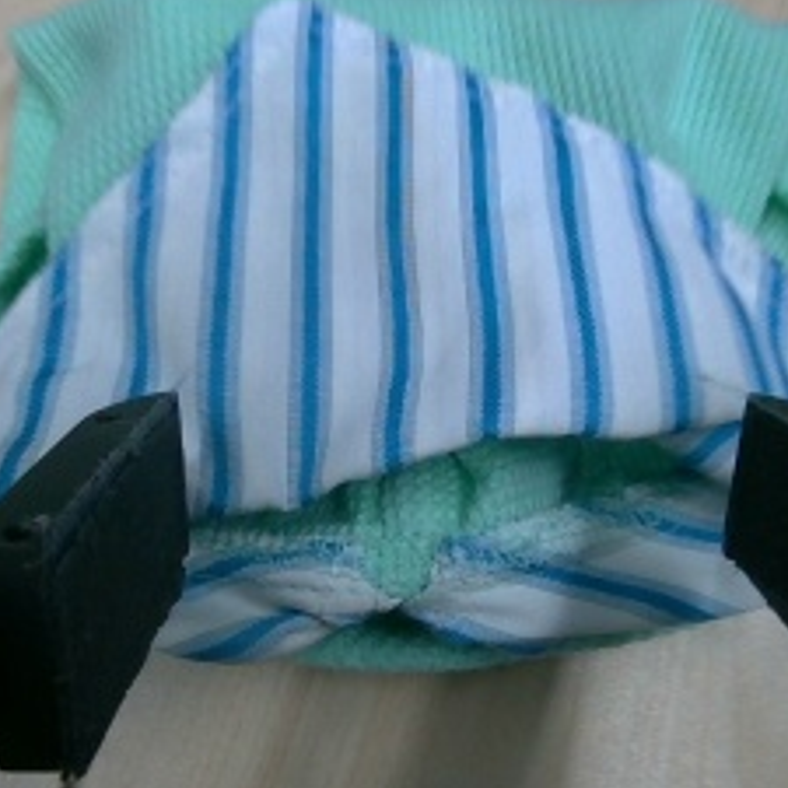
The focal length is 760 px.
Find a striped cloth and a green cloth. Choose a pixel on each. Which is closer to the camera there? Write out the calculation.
Striped cloth: at (411, 278), depth ≈ 11.7 cm
Green cloth: at (695, 78), depth ≈ 14.7 cm
Comparison: 11.7 < 14.7
Closer to the camera: striped cloth
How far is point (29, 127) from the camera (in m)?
0.15
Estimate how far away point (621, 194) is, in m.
0.12
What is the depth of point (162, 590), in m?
0.09
